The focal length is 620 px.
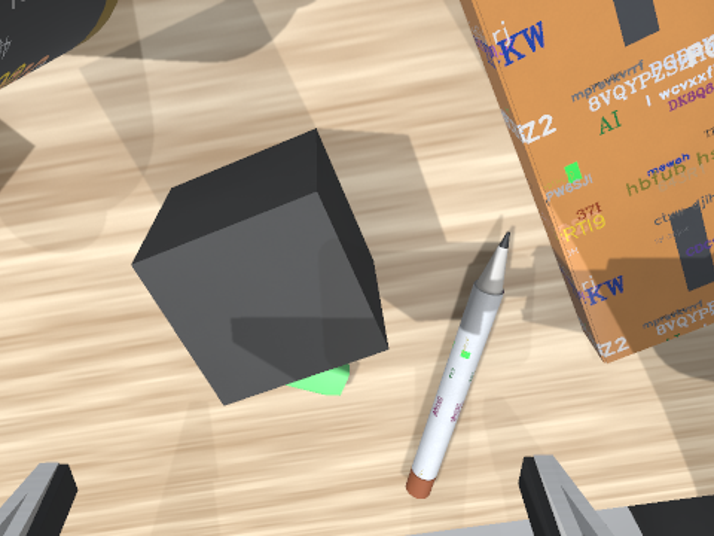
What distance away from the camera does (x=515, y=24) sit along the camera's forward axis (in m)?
0.19

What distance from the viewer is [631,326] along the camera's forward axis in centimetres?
24.6

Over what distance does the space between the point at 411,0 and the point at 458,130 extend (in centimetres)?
4.8

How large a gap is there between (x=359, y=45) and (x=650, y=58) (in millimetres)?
91

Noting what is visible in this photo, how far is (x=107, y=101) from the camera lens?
0.21 meters

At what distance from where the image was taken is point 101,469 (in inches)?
11.82

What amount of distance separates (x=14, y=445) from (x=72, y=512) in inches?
1.99

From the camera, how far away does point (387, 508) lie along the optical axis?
32.5cm

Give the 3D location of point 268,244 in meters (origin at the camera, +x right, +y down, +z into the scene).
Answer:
(-0.026, -0.007, 0.180)

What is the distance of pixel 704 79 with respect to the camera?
0.657 ft

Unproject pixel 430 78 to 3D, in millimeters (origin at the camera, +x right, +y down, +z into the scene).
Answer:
(25, -66, 218)

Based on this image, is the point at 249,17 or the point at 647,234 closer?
the point at 249,17

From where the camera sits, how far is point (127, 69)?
0.687ft

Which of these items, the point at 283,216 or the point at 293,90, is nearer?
the point at 283,216

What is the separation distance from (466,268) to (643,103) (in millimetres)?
88

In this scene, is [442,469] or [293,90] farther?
[442,469]

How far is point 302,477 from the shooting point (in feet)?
1.02
